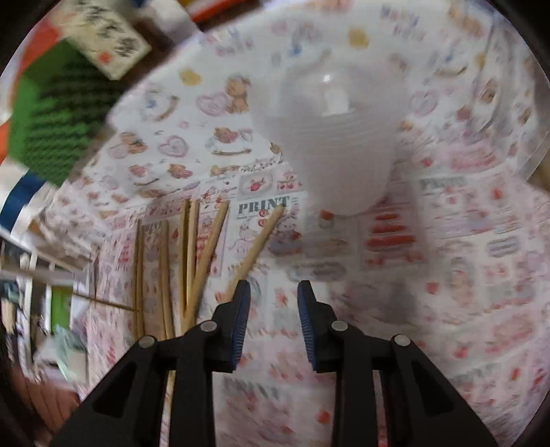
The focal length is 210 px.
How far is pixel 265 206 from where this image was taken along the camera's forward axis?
0.651 ft

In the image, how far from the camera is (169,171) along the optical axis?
0.755ft

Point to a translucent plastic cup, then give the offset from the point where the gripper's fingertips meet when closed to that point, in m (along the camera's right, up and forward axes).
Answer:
[340,151], offset (0.029, 0.073, -0.041)

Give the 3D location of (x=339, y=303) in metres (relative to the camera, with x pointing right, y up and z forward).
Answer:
(0.047, -0.051, 0.140)

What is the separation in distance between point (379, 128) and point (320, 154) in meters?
0.031

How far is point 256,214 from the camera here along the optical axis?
7.83 inches

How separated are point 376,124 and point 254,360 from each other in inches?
6.88

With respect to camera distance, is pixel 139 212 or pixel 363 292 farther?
pixel 139 212

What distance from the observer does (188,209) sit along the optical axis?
9.43 inches

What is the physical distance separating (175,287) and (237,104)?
19.1cm

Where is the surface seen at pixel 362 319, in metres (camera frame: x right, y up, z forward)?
(0.062, -0.061, 0.129)

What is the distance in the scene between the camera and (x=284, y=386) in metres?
0.127

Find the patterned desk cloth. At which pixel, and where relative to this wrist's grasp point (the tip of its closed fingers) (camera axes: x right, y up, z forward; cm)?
(447, 275), offset (12.7, 0.5, -1.5)

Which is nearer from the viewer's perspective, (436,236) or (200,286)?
(436,236)

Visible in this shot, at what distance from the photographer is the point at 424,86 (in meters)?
0.117

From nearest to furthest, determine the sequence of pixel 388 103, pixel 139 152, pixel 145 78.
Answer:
1. pixel 388 103
2. pixel 145 78
3. pixel 139 152

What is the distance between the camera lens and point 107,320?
23.5cm

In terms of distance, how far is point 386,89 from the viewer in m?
0.083

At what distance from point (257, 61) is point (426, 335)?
0.232m
